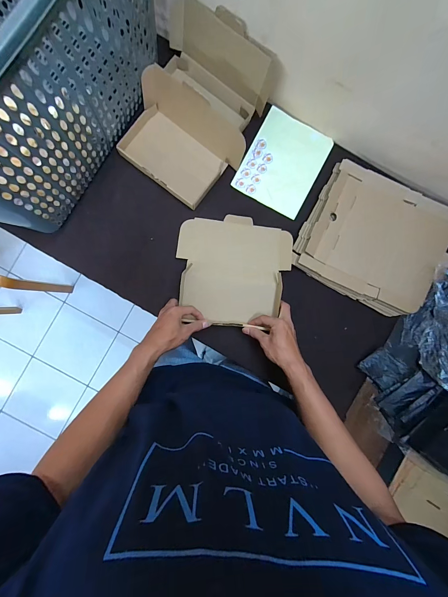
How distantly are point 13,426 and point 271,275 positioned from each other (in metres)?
1.561

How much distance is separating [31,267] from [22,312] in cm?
24.6

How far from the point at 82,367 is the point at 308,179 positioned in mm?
1283

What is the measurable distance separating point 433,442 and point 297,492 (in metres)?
0.494

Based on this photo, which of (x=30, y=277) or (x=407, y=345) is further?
(x=30, y=277)

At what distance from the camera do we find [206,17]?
500mm

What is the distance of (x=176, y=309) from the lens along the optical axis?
0.511m

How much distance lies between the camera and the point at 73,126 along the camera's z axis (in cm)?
41.8

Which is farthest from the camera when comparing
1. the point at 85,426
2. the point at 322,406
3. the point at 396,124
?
the point at 396,124

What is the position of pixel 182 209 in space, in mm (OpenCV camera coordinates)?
(-90, -194, 583)

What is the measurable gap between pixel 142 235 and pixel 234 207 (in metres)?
0.214

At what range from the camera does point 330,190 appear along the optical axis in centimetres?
58.3

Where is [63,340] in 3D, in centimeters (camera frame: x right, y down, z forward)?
(-79.6, 20.8, 132.8)

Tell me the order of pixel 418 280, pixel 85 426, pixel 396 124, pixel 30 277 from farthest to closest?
pixel 30 277 → pixel 418 280 → pixel 396 124 → pixel 85 426

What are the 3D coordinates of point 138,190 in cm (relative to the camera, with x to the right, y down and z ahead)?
(-18.4, -23.3, 57.9)

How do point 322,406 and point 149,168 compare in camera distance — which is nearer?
point 322,406

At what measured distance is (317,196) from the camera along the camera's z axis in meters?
0.603

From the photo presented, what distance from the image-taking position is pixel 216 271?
0.588 metres

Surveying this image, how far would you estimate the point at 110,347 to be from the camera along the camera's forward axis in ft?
4.358

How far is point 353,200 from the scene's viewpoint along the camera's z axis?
59.3 cm

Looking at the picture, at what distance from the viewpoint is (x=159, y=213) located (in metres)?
0.584

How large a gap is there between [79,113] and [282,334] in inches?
19.45

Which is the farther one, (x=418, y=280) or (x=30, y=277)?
(x=30, y=277)
